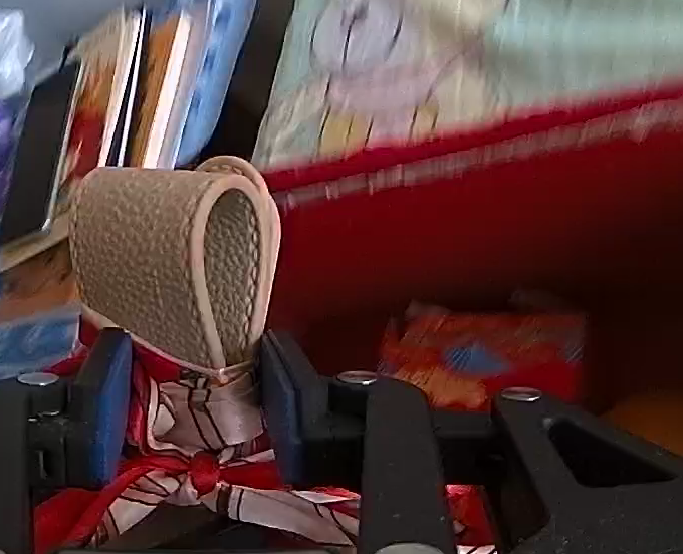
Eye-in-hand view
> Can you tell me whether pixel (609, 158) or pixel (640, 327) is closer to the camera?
Pixel (609, 158)
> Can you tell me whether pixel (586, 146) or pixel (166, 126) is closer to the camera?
Pixel (586, 146)
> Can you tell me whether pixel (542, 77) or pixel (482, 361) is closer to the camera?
Pixel (482, 361)
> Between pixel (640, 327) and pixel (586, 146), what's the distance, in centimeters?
Approximately 12.0cm
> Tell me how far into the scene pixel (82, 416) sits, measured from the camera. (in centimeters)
Approximately 9.5cm
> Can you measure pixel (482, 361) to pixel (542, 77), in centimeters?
Approximately 16.2cm
